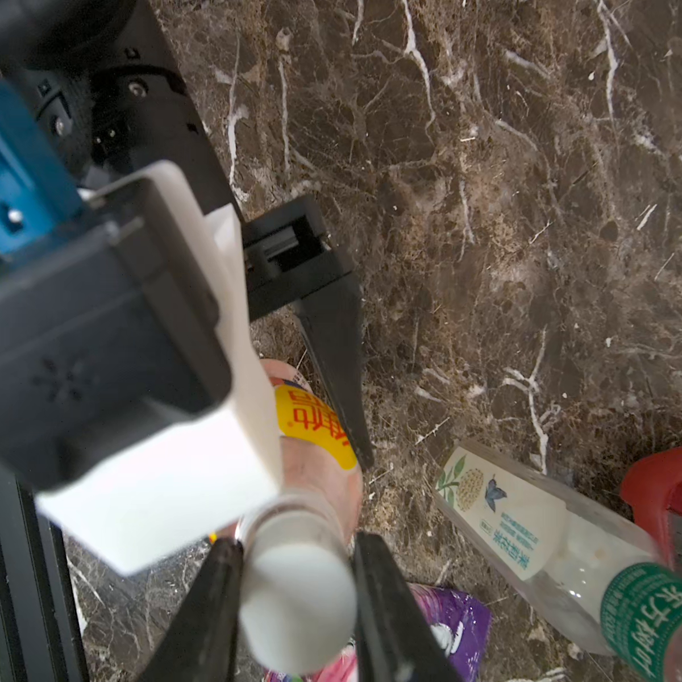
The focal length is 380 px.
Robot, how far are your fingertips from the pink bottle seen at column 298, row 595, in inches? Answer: Roughly 0.4 in
